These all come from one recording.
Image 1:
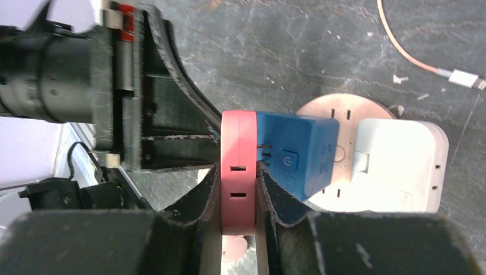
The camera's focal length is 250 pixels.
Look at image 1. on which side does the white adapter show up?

right

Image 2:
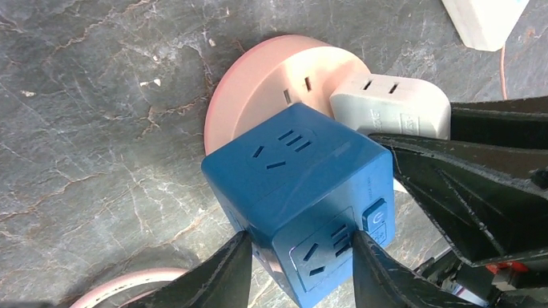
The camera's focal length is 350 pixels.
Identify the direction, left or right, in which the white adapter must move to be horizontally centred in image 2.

left

